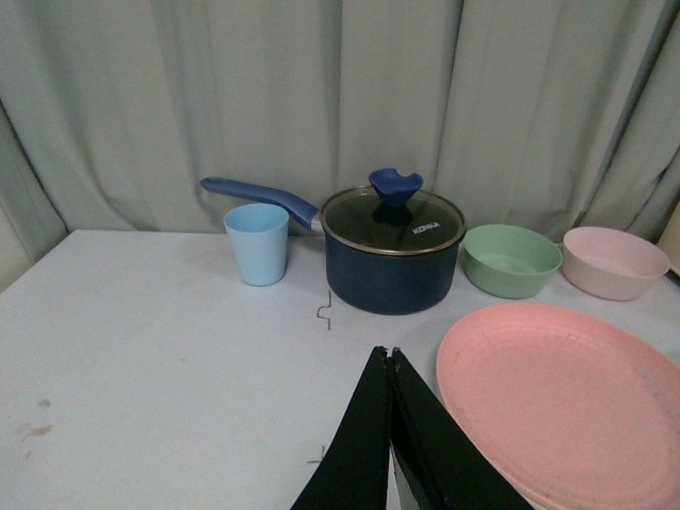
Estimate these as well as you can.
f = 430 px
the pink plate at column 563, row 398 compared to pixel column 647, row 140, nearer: The pink plate at column 563, row 398.
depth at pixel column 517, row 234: 57 cm.
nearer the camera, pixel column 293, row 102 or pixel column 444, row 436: Pixel column 444, row 436.
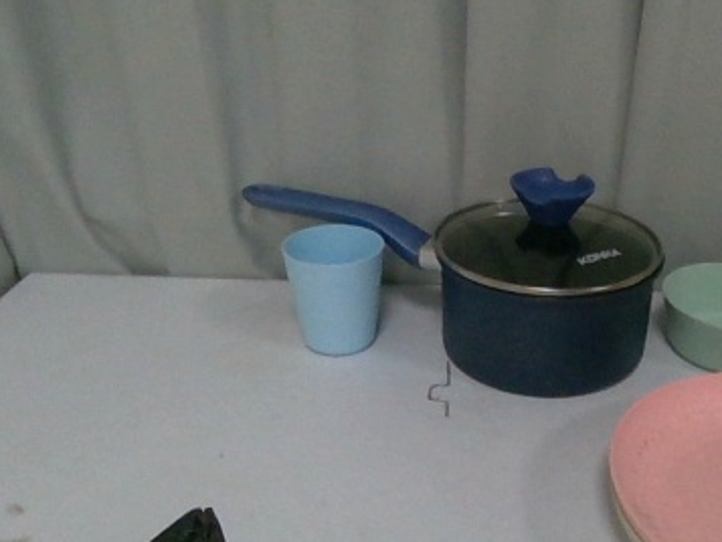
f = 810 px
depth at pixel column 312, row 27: 61 cm.
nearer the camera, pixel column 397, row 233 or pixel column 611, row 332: Pixel column 611, row 332.
